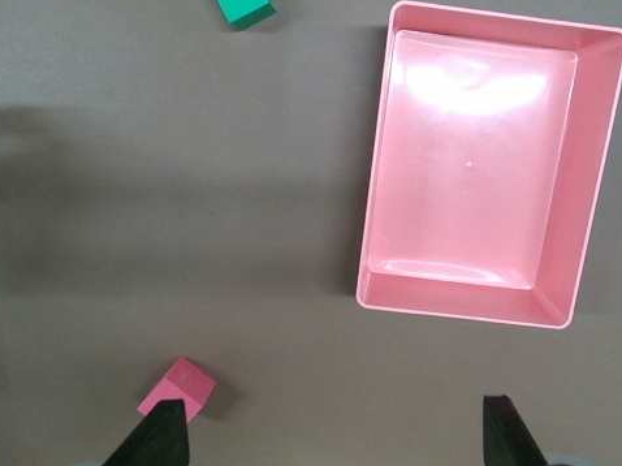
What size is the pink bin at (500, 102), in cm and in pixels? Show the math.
Physical span ≈ 32.9 cm
Edges: (472, 318), (511, 16)
Span in pixels = √((511 − 472)² + (318 − 16)²) = 305 px
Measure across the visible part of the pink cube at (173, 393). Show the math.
Physical span ≈ 6.1 cm
Edges: (158, 381), (197, 412)
Span in pixels = √((197 − 158)² + (412 − 381)²) = 50 px
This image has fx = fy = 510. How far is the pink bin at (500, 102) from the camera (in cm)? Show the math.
Distance = focal length × physical span ÷ span in pixels = 510 × 32.9 ÷ 305 = 55.0 cm
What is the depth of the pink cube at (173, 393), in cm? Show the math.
Distance = focal length × physical span ÷ span in pixels = 510 × 6.1 ÷ 50 = 62.2 cm
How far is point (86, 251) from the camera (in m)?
0.651
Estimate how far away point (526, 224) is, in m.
0.637
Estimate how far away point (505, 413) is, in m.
0.133
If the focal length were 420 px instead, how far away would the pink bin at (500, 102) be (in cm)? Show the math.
Distance = focal length × physical span ÷ span in pixels = 420 × 32.9 ÷ 305 = 45.3 cm
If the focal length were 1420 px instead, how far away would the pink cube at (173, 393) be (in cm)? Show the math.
Distance = focal length × physical span ÷ span in pixels = 1420 × 6.1 ÷ 50 = 173.2 cm
